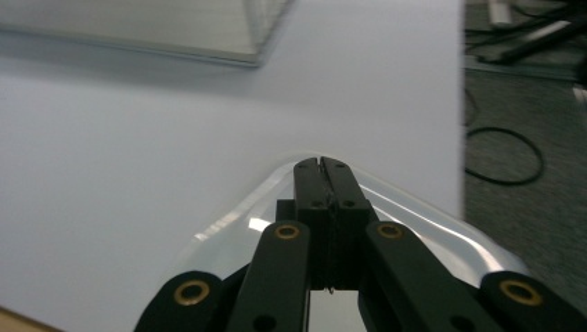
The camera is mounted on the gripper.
**For my depth test, please say which of pixel 445,213 and pixel 291,112 is the farther object.**
pixel 291,112

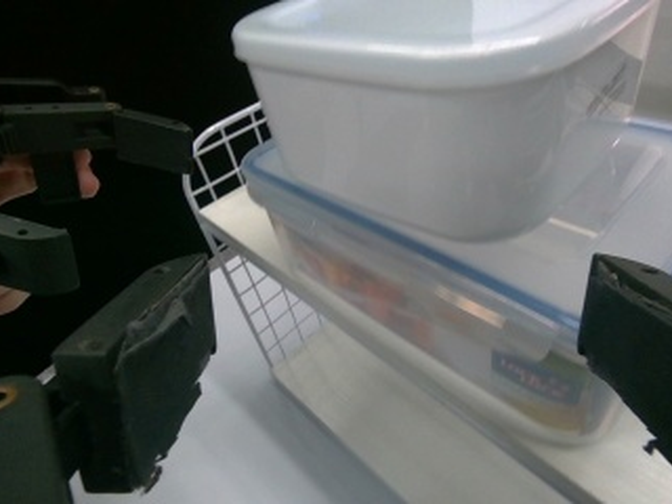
**For my depth test, please say which of pixel 473,200 and pixel 349,280 is the farther object.**
pixel 349,280

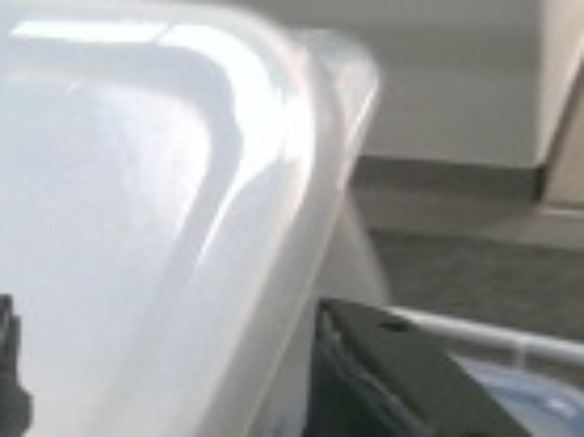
**For my depth test, please say which of pixel 447,250 and pixel 363,388 is the farther object.**
pixel 447,250

